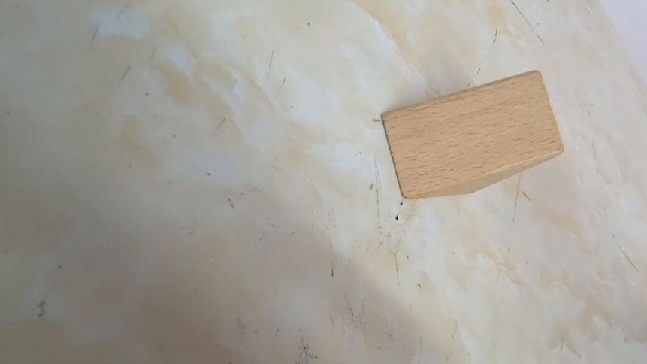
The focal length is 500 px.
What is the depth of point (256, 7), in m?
0.14
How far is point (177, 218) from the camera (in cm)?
10.9
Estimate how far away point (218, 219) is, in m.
0.12
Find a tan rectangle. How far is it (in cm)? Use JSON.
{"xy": [476, 136], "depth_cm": 16.8}
